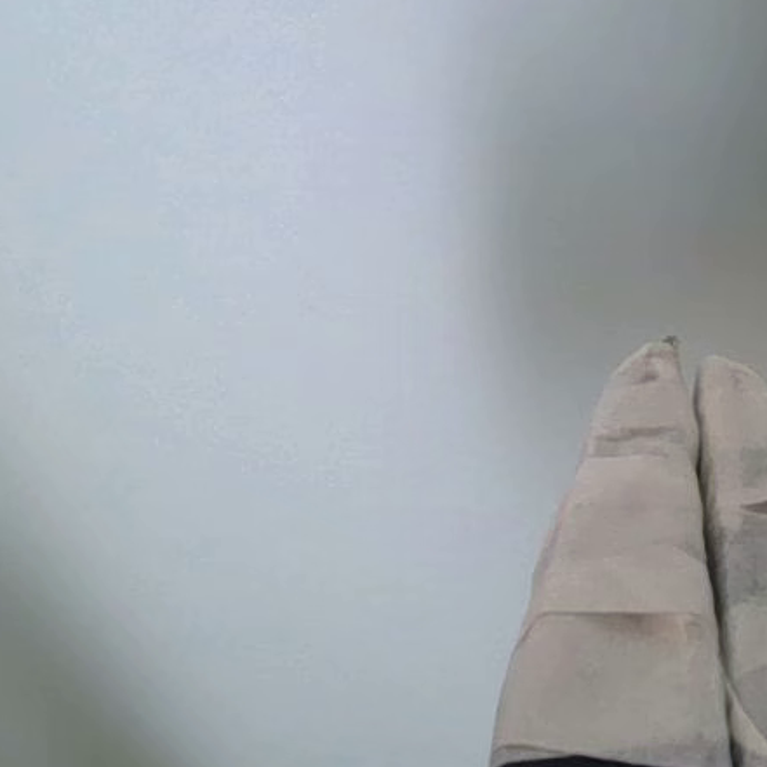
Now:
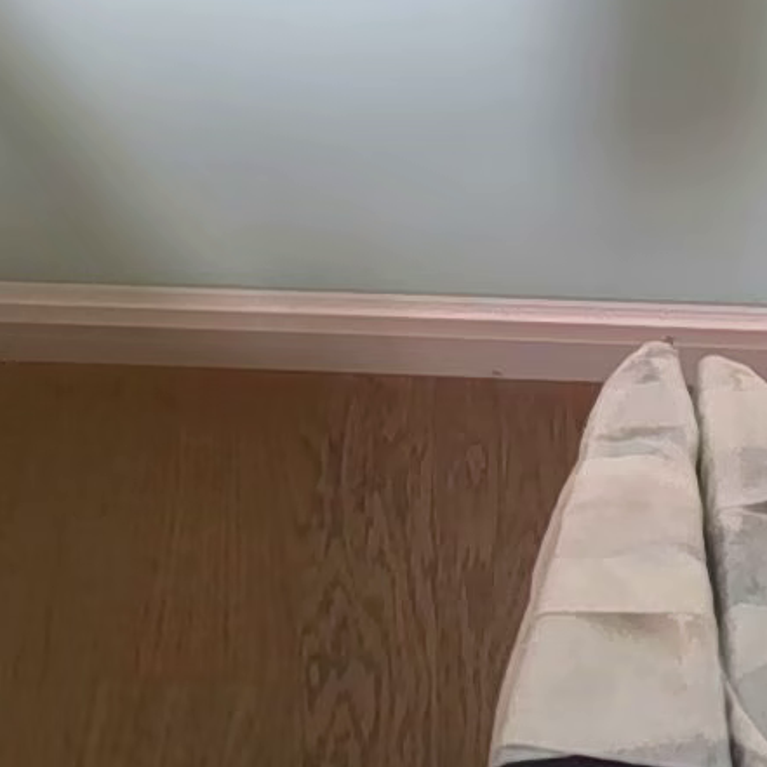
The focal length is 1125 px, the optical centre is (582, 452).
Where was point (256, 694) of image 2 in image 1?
out of view
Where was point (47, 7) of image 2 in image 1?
out of view
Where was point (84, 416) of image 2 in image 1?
out of view
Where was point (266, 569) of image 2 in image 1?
out of view
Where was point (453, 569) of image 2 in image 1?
out of view
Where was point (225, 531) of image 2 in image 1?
out of view
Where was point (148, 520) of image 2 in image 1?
out of view
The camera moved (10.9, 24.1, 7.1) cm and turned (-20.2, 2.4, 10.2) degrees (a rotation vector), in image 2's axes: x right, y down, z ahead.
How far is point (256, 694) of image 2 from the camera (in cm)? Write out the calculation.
Same point in image 1: out of view, so can't triangulate
Depth ≈ 73.2 cm
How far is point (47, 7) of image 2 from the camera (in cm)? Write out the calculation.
Same point in image 1: out of view, so can't triangulate
Depth ≈ 51.4 cm
